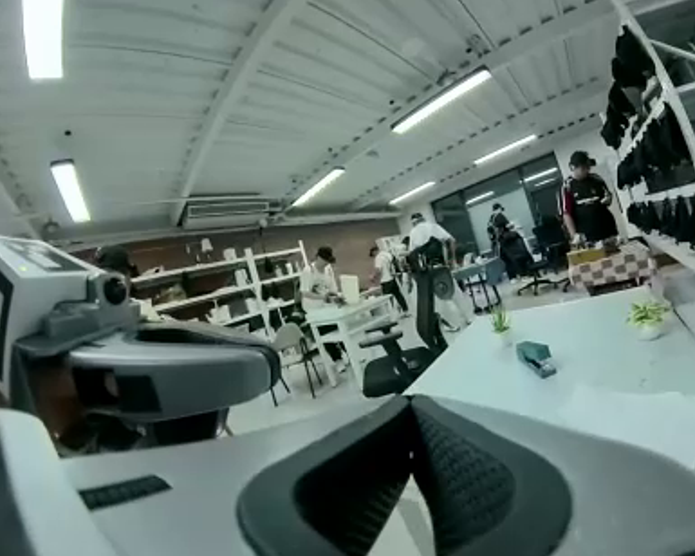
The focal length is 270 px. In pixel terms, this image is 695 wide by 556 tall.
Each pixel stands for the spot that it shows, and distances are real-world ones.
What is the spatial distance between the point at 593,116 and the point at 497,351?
19.108 feet

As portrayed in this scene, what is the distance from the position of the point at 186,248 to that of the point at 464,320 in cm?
419.0

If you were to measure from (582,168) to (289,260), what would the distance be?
442.0cm

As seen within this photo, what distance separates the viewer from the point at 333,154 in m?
3.86

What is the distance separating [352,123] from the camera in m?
3.12

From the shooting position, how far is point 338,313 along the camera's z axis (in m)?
2.70

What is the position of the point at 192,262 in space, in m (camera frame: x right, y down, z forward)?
(-2.395, -0.210, 4.066)

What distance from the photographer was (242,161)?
339.8 cm

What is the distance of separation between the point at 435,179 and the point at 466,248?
1.42 metres

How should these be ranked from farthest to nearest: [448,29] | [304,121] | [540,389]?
[304,121] → [448,29] → [540,389]

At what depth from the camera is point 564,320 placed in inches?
25.15

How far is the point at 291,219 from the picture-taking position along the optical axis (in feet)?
16.10

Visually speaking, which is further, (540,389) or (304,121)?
(304,121)

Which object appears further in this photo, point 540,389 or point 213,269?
point 213,269

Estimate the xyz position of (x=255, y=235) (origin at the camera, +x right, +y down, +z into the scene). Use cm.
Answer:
(-160.9, -71.7, 471.5)

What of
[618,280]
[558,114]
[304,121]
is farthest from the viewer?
[558,114]

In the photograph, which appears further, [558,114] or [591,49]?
[558,114]

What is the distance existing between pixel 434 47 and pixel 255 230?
388.6 cm

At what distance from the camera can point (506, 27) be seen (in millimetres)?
1643

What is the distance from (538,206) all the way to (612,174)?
1.63 m

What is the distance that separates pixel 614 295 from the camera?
2.034 ft

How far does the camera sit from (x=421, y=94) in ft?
8.78

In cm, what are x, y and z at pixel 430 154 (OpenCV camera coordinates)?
(146.7, -228.9, 452.9)
